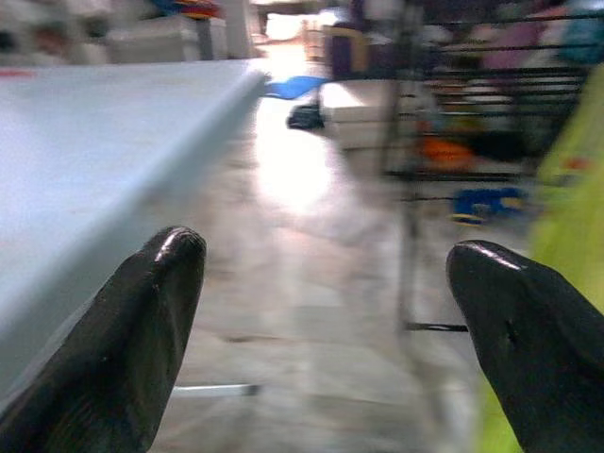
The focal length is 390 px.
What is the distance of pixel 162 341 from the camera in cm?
7.3

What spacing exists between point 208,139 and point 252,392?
2.244 ft

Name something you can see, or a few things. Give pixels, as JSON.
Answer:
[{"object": "green garment", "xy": [566, 218]}]

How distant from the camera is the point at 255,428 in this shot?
828 millimetres

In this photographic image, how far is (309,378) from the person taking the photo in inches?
35.55

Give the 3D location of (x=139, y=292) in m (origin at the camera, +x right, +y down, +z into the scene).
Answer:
(-0.029, 0.011, 0.067)

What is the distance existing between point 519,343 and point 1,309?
207 millimetres

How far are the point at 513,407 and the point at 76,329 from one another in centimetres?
8.0

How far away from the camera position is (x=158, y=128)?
0.358 metres

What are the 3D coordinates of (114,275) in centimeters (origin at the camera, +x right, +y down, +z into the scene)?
(-3.5, 0.9, 7.1)

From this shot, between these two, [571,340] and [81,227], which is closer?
[571,340]

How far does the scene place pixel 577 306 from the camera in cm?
6.5

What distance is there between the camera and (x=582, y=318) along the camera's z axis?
63mm

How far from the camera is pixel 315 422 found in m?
0.831

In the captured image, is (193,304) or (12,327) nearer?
(193,304)

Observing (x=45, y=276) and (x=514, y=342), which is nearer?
(x=514, y=342)

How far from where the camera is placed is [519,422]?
73 mm

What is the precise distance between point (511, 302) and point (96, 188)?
264 millimetres
